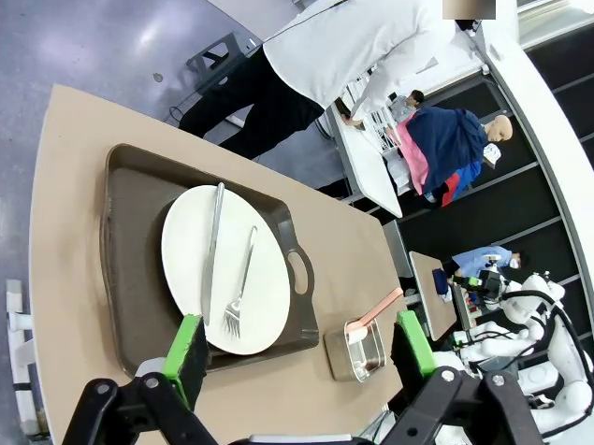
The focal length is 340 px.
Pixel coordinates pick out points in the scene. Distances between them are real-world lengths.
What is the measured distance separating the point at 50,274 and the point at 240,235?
1.006ft

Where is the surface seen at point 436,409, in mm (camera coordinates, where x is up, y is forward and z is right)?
(-51, 78, 38)

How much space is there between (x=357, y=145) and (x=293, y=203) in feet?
2.871

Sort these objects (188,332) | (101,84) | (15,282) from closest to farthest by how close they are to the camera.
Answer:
(188,332), (15,282), (101,84)

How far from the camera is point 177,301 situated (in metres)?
0.381

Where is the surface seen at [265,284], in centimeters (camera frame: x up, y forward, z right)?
(-10.0, 54.1, -5.1)

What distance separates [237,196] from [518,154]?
462.0cm

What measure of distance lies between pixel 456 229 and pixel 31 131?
4600 millimetres

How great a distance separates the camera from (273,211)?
0.652 meters

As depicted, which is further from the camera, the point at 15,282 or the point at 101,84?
the point at 101,84

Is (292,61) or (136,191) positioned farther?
(292,61)

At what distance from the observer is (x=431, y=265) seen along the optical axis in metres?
2.399

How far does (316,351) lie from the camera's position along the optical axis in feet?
2.019

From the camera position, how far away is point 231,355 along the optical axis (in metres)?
0.440

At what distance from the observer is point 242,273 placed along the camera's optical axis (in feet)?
1.674

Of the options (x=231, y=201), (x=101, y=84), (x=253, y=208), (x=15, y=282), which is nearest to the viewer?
(x=231, y=201)

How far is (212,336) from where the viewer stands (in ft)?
1.325

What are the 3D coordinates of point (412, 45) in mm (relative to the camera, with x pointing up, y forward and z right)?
(562, 935, 364)

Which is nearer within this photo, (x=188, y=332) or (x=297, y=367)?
(x=188, y=332)

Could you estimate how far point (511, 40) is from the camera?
3.625 meters

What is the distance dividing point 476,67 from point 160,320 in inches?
204.38

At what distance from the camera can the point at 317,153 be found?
3.373m

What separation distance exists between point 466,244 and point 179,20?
4.184 m
